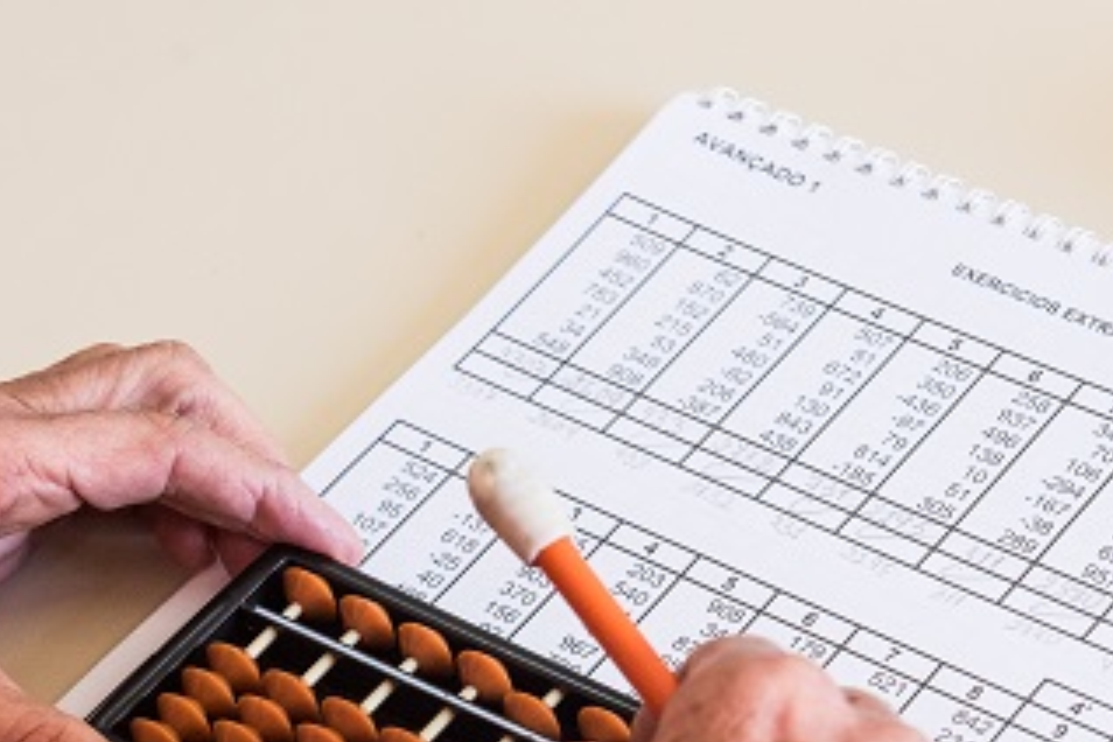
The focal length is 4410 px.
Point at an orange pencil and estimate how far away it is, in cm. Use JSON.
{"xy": [565, 565], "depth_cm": 90.0}
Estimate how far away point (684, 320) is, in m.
1.047
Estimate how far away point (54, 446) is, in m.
0.994
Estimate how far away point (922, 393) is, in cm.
101.8
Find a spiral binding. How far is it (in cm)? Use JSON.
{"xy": [1083, 243], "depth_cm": 104.8}
